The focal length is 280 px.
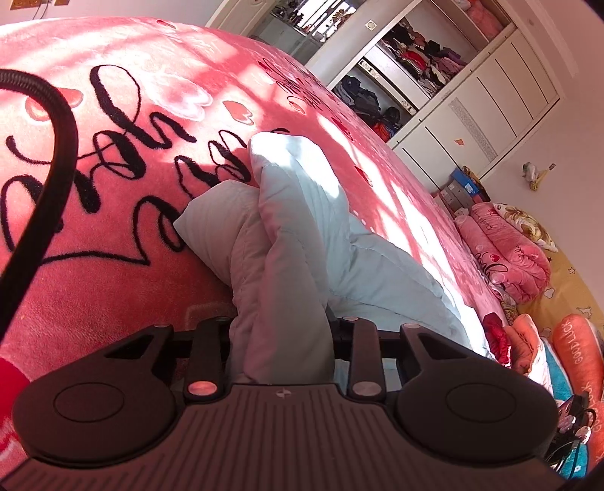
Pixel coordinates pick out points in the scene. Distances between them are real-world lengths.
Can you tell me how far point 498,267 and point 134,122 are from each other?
1375mm

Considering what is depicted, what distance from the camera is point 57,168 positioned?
118mm

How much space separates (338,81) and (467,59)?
4.055 ft

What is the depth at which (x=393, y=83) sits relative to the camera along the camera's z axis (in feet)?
6.236

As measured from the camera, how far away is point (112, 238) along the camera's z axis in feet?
0.410

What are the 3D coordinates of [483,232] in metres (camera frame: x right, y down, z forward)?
(1.006, -0.063, 1.229)

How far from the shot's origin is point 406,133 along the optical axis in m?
2.064

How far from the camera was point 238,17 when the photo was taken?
68.43 inches

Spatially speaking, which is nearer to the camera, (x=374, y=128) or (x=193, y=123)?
(x=193, y=123)

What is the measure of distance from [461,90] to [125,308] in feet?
8.327

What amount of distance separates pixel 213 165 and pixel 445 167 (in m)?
2.442

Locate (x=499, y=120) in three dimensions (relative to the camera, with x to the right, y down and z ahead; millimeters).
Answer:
(1808, -1058, 1772)

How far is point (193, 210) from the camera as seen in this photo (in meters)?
0.146

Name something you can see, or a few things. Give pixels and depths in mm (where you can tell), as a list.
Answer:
- pale grey padded garment (302, 241)
- open wardrobe (433, 76): 1810 mm
- black cable (56, 159)

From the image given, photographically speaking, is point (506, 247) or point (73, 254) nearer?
point (73, 254)

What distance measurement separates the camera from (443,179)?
2.177 meters

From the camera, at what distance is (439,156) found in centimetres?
209.0

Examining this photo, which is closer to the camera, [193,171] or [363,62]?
[193,171]
